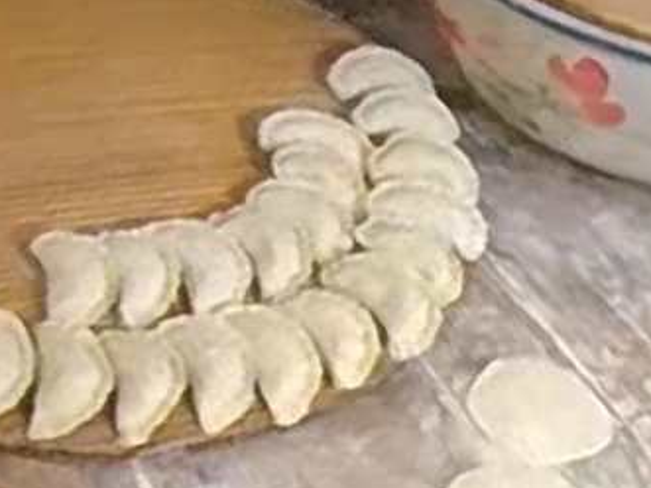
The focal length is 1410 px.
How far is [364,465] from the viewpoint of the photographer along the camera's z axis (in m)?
0.70

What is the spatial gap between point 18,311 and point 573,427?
0.29 m

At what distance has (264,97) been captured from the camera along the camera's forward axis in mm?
903

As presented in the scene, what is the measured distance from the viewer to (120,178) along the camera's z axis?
0.80m

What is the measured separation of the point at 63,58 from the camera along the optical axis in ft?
2.90

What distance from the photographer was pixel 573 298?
0.81 meters

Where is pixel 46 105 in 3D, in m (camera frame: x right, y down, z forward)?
(-0.169, -0.084, 0.842)

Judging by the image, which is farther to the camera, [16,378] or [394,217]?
[394,217]

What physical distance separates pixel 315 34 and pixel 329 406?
13.39 inches

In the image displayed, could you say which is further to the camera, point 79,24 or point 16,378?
point 79,24

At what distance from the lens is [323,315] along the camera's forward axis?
72.1cm

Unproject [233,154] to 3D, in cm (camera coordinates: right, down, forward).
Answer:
(-5.5, -5.3, 83.2)

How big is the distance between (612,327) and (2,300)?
13.09 inches

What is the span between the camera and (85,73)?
878 millimetres

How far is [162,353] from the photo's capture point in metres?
0.69

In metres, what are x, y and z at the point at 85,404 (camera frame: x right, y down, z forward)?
(-0.113, 0.076, 0.663)

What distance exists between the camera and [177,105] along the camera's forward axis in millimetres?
875

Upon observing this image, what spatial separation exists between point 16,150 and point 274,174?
151 mm

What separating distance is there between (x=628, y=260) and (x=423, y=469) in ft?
0.70

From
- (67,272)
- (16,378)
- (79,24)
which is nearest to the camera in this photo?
(16,378)

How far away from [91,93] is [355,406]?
10.86 inches

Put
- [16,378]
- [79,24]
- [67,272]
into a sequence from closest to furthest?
[16,378] → [67,272] → [79,24]

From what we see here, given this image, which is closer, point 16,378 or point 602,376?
point 16,378
